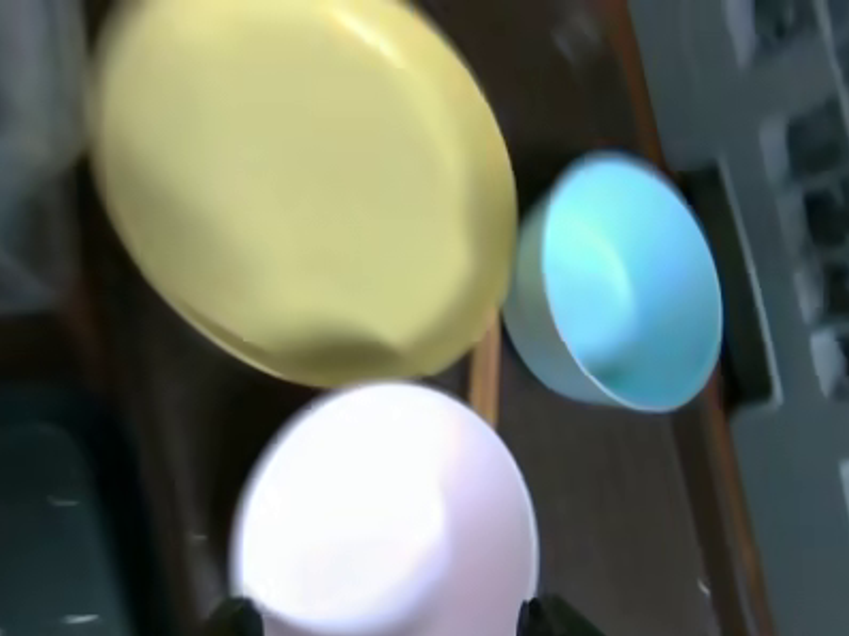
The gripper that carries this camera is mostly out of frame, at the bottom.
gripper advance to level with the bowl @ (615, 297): 0.284 meters
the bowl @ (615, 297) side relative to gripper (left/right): Right
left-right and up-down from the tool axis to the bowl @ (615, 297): 0.124 meters right; 0.049 meters down
